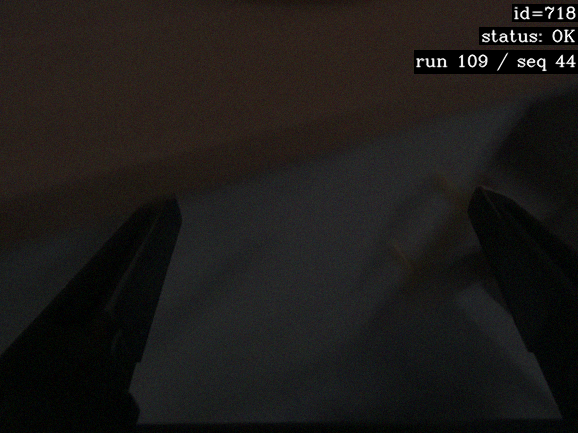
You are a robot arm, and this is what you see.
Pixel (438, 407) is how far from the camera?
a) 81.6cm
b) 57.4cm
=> a
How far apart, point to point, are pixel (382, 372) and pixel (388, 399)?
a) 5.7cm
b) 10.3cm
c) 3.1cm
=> a
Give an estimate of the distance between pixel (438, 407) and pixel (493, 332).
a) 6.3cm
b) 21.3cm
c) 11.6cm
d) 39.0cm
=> b
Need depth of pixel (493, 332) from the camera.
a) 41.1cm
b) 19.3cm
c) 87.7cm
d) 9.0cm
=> c
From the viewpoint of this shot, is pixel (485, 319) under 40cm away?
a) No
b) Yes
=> a
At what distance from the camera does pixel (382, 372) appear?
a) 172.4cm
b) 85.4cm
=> b
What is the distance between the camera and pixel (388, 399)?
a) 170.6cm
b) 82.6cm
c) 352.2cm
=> b
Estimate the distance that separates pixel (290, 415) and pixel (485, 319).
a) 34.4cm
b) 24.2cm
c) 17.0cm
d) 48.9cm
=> d
